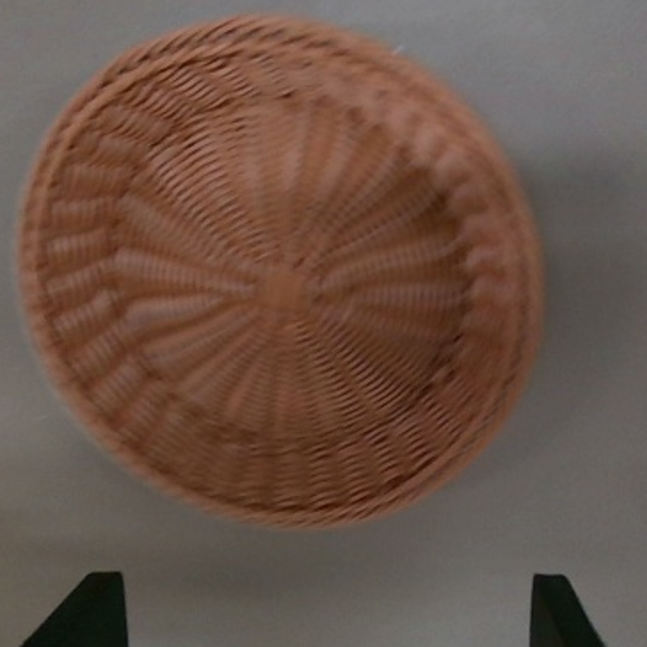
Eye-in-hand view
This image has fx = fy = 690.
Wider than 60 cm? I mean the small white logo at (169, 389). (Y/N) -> no small white logo in this image
Locate the basket with one point. -> (278, 267)
